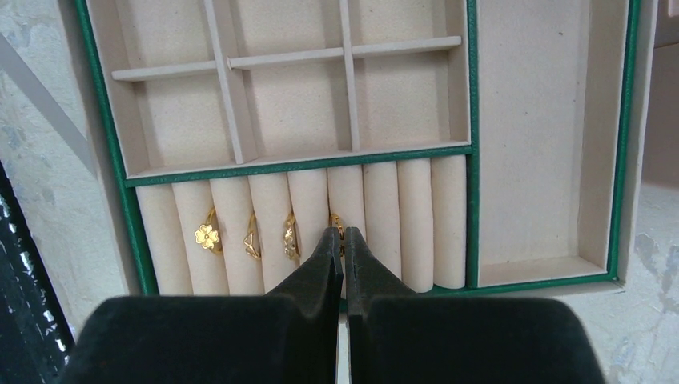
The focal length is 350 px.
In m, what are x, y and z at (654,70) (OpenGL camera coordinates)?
(0.145, 0.060, -0.162)

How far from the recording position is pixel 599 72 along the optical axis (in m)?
0.151

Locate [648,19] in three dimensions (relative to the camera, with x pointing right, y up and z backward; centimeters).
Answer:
(11.8, 6.9, -13.4)

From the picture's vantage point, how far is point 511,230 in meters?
0.172

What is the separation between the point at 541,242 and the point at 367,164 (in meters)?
0.100

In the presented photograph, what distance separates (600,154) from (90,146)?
21.5 cm

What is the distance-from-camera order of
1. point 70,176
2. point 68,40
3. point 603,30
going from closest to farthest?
point 68,40
point 603,30
point 70,176

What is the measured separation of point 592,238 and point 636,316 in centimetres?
12.1

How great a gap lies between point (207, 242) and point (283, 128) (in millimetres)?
59

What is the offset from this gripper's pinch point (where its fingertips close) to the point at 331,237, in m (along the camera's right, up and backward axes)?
(-0.004, 0.001, 0.023)

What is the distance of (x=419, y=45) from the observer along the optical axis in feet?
0.449

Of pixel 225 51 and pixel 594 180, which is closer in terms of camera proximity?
pixel 225 51

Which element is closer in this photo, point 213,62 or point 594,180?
point 213,62

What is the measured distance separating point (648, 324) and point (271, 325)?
302 millimetres

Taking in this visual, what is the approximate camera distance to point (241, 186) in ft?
0.481

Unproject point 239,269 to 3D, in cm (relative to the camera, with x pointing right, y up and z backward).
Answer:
(-4.7, -3.2, -15.4)

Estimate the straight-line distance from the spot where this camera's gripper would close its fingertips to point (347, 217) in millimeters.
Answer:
7

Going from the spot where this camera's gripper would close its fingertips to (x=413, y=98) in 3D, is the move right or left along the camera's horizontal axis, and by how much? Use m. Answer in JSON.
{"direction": "right", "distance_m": 0.032}

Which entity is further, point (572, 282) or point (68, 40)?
point (572, 282)

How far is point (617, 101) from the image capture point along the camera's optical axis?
0.476 ft

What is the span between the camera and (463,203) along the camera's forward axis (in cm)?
15.2

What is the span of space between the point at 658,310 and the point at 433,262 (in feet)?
0.625

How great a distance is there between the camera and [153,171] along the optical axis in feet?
0.481

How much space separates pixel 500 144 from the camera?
0.534 ft

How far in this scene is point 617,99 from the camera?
0.145m

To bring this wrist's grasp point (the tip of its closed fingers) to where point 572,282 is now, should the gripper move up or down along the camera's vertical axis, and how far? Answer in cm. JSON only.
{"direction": "down", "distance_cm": 2.4}

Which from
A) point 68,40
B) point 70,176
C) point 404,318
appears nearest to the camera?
point 404,318
